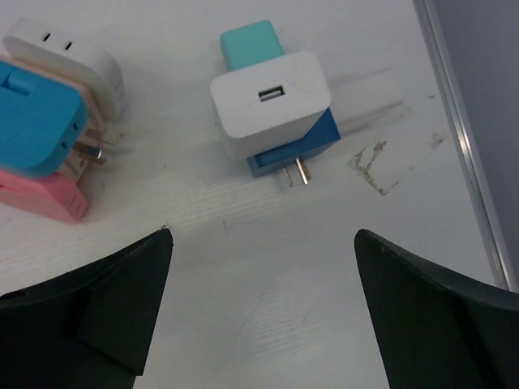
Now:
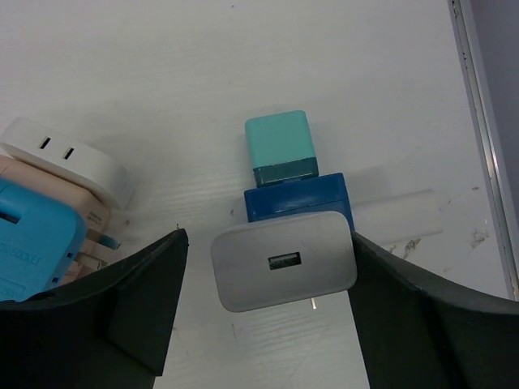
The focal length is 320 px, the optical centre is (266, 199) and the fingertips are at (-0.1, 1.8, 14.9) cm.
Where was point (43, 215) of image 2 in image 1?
[50, 91]
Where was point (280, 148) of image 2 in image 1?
[252, 52]
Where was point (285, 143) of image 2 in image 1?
[256, 47]
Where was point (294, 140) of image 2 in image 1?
[264, 44]
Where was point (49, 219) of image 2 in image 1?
[55, 94]
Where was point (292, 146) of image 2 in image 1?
[263, 49]
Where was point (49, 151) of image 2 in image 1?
[51, 44]
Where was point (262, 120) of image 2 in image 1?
[234, 32]
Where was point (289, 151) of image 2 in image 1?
[261, 53]
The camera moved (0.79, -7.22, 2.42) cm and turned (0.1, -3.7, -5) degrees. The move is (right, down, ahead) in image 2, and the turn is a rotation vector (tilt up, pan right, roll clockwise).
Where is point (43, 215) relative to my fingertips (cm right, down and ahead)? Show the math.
In image 1: (50, 91)
Lens distortion: small
Corrected for the turn = (50, 91) rotated by (-0.1, 3.7, 5) degrees = (89, 79)
Parallax in y = 79 - 215 = -136 px
Pixels from centre = 79 - 199 = -120 px
Depth = (focal length * move down - pixels from centre * move ahead) / parallax = (320 * (-7.22) - (-120) * 2.42) / (-136) = (-2310.4 - (-290.4)) / (-136) = -2020 / (-136) = 14.9 cm
Right of the camera = (x - centre x) * depth / focal length = (43 - 266) * 14.9 / 320 = -10.4 cm
Down from the camera = (y - centre y) * depth / focal length = (215 - 199) * 14.9 / 320 = 0.7 cm
Offset = (right, down, depth) - fingertips = (-10.4, 0.7, 14.9) - (-0.1, 1.8, 14.9) = (-10.3, -1.1, 0.0) cm
Between the fingers? no
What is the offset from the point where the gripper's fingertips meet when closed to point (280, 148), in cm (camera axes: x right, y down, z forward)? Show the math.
In image 1: (252, 52)
Lens distortion: small
Corrected for the turn = (252, 52) rotated by (-0.1, 3.7, 5) degrees = (285, 53)
Parallax in y = 53 - 148 = -95 px
Pixels from centre = 53 - 199 = -146 px
Depth = (focal length * move down - pixels from centre * move ahead) / parallax = (320 * (-7.22) - (-146) * 2.42) / (-95) = (-2310.4 - (-353.32)) / (-95) = -1957.08 / (-95) = 20.6 cm
Right of the camera = (x - centre x) * depth / focal length = (280 - 266) * 20.6 / 320 = 0.9 cm
Down from the camera = (y - centre y) * depth / focal length = (148 - 199) * 20.6 / 320 = -3.3 cm
Offset = (right, down, depth) - fingertips = (0.9, -3.3, 20.6) - (-0.1, 1.8, 14.9) = (1.0, -5.1, 5.7) cm
Between the fingers? no
